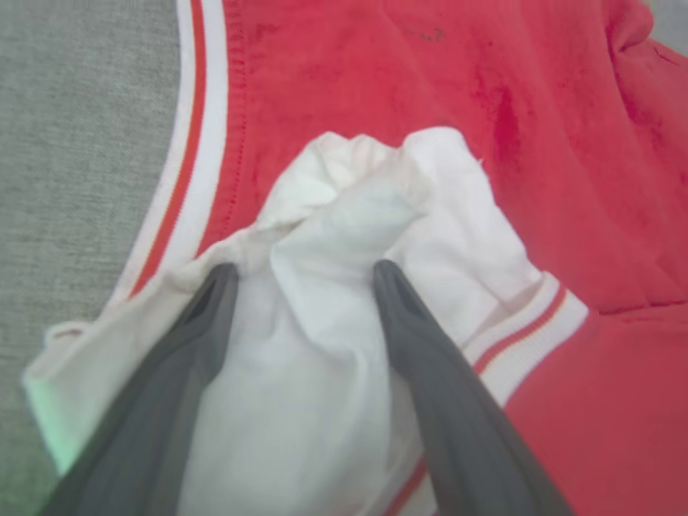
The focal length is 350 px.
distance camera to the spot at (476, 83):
14.8 cm
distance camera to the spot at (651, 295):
14.6 cm
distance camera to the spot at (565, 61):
16.8 cm
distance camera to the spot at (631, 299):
14.0 cm
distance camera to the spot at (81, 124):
9.7 cm
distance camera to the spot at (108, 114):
10.1 cm
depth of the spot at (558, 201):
14.0 cm
